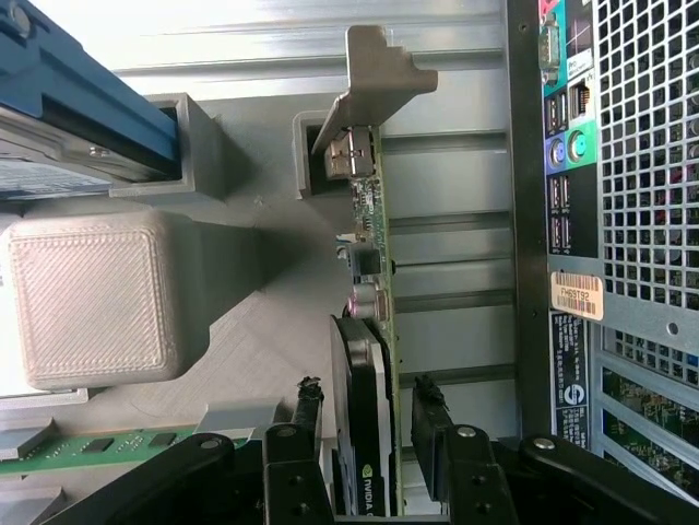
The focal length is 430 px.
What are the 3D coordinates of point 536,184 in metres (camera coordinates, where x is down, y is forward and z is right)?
(-0.039, 0.199, 0.088)

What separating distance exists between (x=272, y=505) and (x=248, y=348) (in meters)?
0.140

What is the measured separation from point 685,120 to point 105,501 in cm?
17.1

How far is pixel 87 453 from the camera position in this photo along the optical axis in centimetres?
19.0

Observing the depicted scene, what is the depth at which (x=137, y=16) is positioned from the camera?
7.94 inches

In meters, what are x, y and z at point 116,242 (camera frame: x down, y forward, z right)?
(-0.004, 0.067, -0.037)

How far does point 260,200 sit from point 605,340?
0.569 ft

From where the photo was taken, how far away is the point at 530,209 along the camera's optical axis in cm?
20.0

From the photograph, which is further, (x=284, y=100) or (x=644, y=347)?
(x=284, y=100)

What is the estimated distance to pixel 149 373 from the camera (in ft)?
0.228

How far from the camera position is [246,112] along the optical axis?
20.3 centimetres

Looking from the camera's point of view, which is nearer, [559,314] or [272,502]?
[272,502]

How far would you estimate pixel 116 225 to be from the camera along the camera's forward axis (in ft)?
0.222

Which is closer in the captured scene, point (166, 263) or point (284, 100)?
point (166, 263)

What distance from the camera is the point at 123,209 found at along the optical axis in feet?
0.652

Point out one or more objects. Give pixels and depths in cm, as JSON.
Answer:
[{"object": "gpu", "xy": [366, 329], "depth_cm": 14.7}]

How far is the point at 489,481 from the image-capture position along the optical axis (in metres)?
0.081

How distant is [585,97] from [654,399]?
0.396 ft
